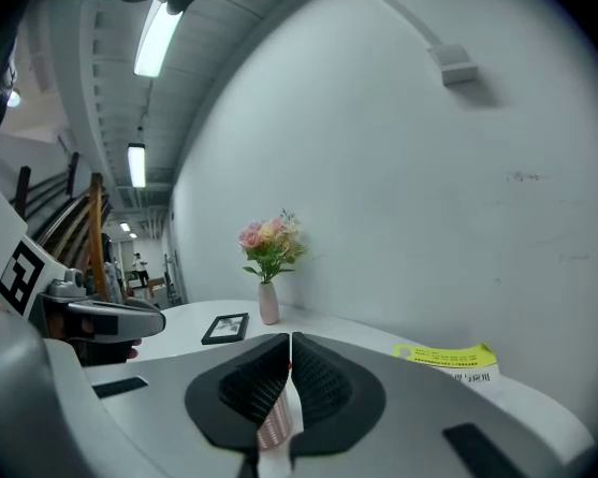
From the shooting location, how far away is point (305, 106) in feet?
1.565

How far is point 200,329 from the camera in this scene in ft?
1.414

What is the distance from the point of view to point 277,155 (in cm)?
57.4

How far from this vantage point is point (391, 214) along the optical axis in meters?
0.343

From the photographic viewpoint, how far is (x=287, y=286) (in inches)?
22.88

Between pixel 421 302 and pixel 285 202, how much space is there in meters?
0.491

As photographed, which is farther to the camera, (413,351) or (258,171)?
(258,171)

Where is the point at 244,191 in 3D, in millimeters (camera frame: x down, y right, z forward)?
(-230, -260, 746)

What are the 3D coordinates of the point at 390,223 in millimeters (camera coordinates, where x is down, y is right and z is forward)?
(-36, 206, 346)

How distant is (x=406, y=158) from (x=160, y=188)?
3.586 m

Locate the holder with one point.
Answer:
(278, 424)

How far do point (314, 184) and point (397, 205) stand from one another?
0.794 ft

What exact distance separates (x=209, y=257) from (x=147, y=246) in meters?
3.918

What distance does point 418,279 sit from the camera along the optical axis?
12.05 inches

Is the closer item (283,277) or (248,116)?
(283,277)

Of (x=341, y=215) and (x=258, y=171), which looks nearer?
(x=341, y=215)

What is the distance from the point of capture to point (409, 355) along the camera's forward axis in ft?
0.754

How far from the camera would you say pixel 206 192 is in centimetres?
112.2
